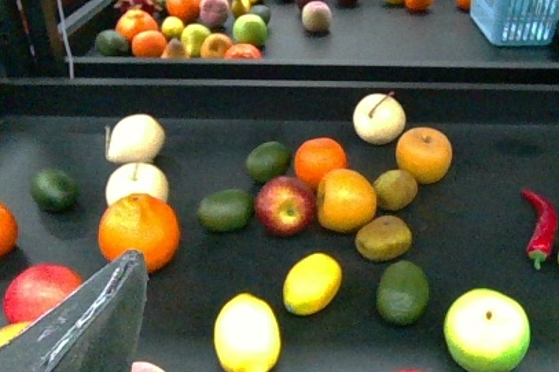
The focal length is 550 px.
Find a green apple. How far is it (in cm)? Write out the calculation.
Position in the image: (485, 330)
Edges: (444, 333), (530, 333)
Span in pixels = 530 − 444 = 86 px
True span ≈ 8.5 cm
Depth = focal length × true span ÷ span in pixels = 550 × 8.5 ÷ 86 = 54.4 cm
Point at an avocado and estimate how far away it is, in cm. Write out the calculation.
Position in the image: (403, 291)
Edges: (392, 322), (414, 263)
Span in pixels = √((414 − 392)² + (322 − 263)²) = 63 px
True span ≈ 7.2 cm
Depth = focal length × true span ÷ span in pixels = 550 × 7.2 ÷ 63 = 62.9 cm
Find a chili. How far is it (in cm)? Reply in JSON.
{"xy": [540, 227], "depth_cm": 72.8}
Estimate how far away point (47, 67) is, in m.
1.037
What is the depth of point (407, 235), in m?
0.697
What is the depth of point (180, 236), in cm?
73.7
